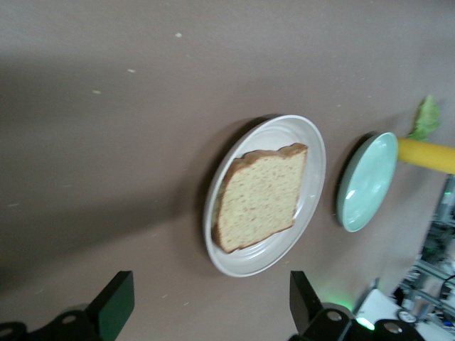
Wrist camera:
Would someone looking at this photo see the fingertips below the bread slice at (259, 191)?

Yes.

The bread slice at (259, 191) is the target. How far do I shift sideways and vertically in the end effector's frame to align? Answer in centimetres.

Right by 4.2 centimetres / up by 3.1 centimetres.

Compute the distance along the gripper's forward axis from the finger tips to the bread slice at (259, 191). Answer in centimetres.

14.0 centimetres.

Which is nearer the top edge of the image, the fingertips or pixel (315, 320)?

The fingertips.

